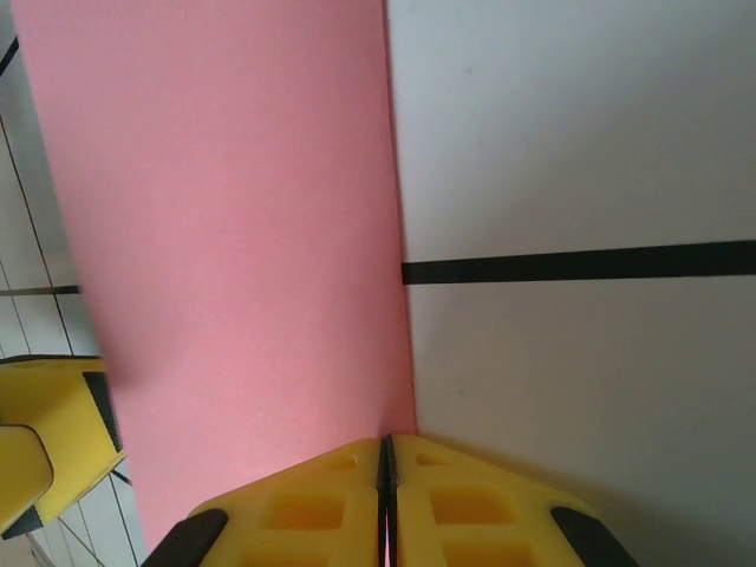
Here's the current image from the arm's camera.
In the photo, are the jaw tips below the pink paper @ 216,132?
yes

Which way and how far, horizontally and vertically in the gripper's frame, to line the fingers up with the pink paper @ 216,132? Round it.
left by 4 cm, up by 6 cm

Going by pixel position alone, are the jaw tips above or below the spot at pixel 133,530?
above

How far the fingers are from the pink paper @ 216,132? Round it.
8 cm

